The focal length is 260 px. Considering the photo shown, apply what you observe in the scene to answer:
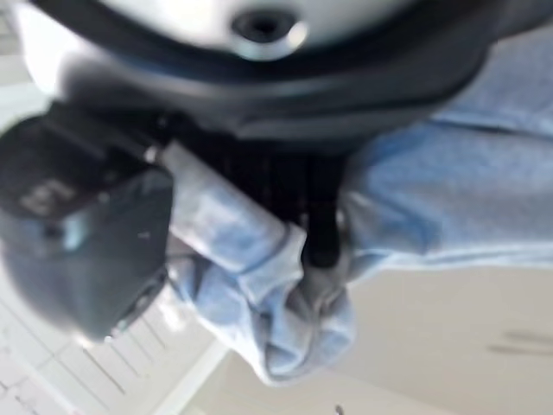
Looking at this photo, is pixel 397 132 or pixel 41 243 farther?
pixel 397 132

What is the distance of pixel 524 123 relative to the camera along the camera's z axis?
7.6 cm

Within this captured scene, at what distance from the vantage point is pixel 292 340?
81 mm

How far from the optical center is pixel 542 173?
0.079 metres

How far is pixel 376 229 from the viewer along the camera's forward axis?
9.2 cm

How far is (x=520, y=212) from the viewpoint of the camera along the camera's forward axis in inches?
3.31

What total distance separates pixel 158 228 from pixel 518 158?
4.17 inches

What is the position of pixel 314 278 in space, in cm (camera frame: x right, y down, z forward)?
(1.3, 2.1, 8.6)

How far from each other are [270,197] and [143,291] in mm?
45

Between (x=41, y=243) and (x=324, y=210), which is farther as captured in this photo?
(x=324, y=210)

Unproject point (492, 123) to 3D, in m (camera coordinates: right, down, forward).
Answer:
(0.066, -0.028, 0.079)

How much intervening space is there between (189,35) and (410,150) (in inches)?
2.85

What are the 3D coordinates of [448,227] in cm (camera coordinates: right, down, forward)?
(5.9, 0.4, 8.9)

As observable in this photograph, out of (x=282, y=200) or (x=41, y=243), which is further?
(x=282, y=200)

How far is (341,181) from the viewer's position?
0.087 metres

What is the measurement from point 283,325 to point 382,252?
4.3 cm

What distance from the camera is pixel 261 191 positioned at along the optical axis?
0.084 m

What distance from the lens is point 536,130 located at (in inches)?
3.01

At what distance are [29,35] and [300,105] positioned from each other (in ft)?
0.162

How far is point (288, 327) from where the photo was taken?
0.080 m

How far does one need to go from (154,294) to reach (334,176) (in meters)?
0.064
